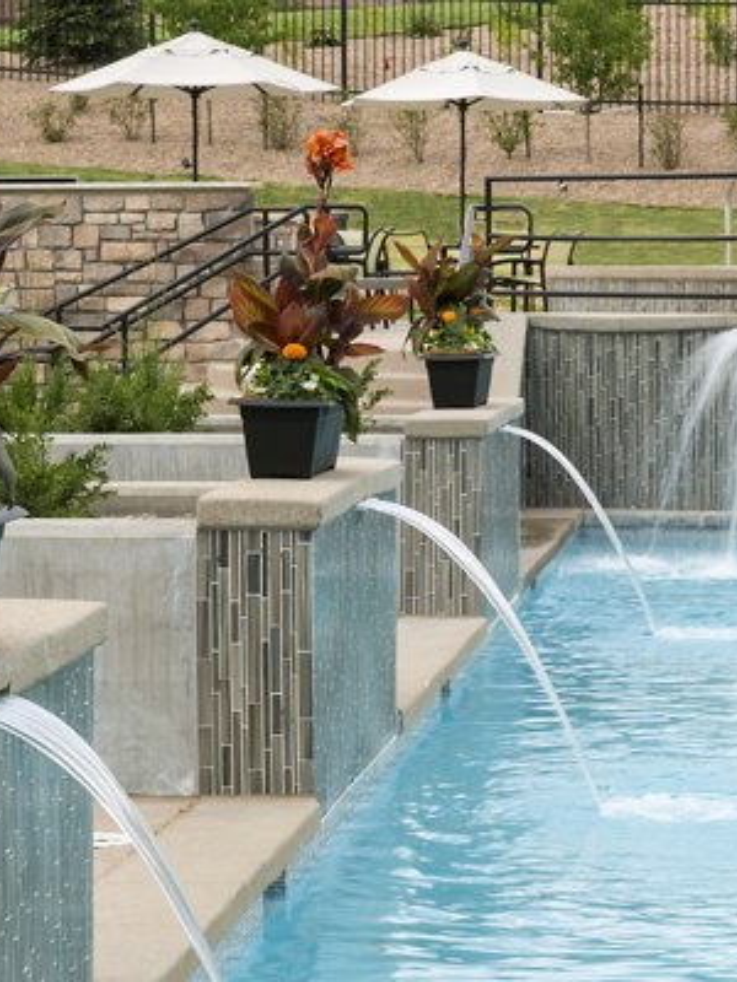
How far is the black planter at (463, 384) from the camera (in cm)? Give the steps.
Edges: (423, 359), (495, 359)
True size ≈ 34.6 cm
Size in the image = 495 − 423 = 72 px
Focal length ≈ 3090 px
Distance from the camera = focal length × true size ÷ size in the image = 3090 × 34.6 ÷ 72 = 1484.9 cm
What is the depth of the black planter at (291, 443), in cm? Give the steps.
Edges: (242, 432), (343, 432)
True size ≈ 33.1 cm
Size in the image = 343 − 242 = 101 px
Distance from the camera = focal length × true size ÷ size in the image = 3090 × 33.1 ÷ 101 = 1012.7 cm
